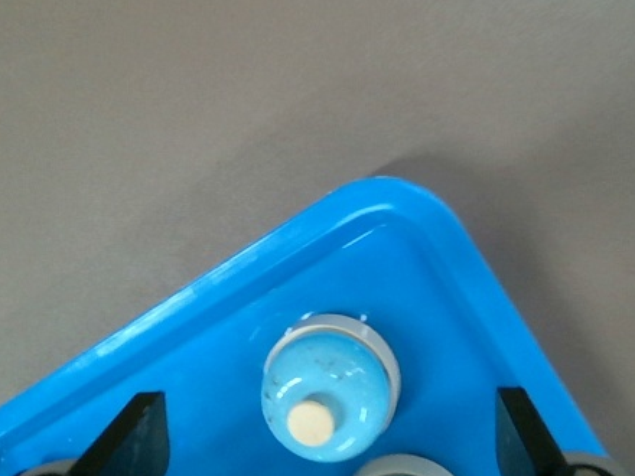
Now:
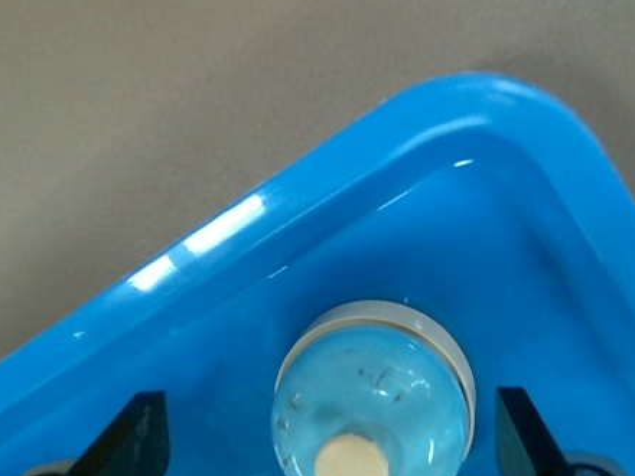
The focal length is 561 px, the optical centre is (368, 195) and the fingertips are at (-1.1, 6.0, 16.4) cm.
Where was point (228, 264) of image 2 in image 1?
[234, 290]
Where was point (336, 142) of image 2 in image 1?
[304, 215]
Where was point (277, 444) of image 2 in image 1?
[264, 408]
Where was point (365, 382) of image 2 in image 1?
[320, 368]
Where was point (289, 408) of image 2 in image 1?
[272, 385]
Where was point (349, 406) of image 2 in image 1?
[310, 383]
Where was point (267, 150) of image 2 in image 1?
[259, 213]
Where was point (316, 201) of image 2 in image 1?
[292, 250]
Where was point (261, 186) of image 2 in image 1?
[256, 241]
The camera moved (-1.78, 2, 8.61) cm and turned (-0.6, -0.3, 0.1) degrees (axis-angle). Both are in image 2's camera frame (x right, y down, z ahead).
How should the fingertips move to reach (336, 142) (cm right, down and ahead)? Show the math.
Same point in image 1: (304, 215)
Lens distortion: small
Without the rotation = (304, 215) rotated by (0.6, 0.3, -0.1) degrees = (307, 209)
Shift in y = 209 − 142 = 67 px
Pixels from centre = 209 − 195 = 14 px
Depth = (focal length × move down − pixels from centre × move ahead) ÷ shift = (561 × 2 − 14 × 8.61) ÷ 67 = (1122 − 120.54) ÷ 67 = 1001.46 ÷ 67 = 14.9 cm
Right of the camera = (x − centre x) × depth ÷ focal length = (336 − 368) × 14.9 ÷ 561 = -0.8 cm
Down from the camera = (y − centre y) × depth ÷ focal length = (142 − 195) × 14.9 ÷ 561 = -1.4 cm
From the fingertips = (right, down, depth) − fingertips = (-0.8, -1.4, 14.9) − (-1.1, 6.0, 16.4) = (0.3, -7.4, -1.5) cm
Between the fingers? no
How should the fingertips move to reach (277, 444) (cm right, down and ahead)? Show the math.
Same point in image 1: (264, 408)
Lens distortion: small
Without the rotation = (264, 408) rotated by (0.6, 0.3, -0.1) degrees = (268, 401)
Shift in y = 401 − 444 = -43 px
Pixels from centre = 401 − 195 = 206 px
Depth = (focal length × move down − pixels from centre × move ahead) ÷ shift = (561 × 2 − 206 × 8.61) ÷ (-43) = (1122 − 1773.66) ÷ (-43) = -651.66 ÷ (-43) = 15.2 cm
Right of the camera = (x − centre x) × depth ÷ focal length = (277 − 368) × 15.2 ÷ 561 = -2.5 cm
Down from the camera = (y − centre y) × depth ÷ focal length = (444 − 195) × 15.2 ÷ 561 = 6.7 cm
From the fingertips = (right, down, depth) − fingertips = (-2.5, 6.7, 15.2) − (-1.1, 6.0, 16.4) = (-1.4, 0.7, -1.2) cm
Between the fingers? yes
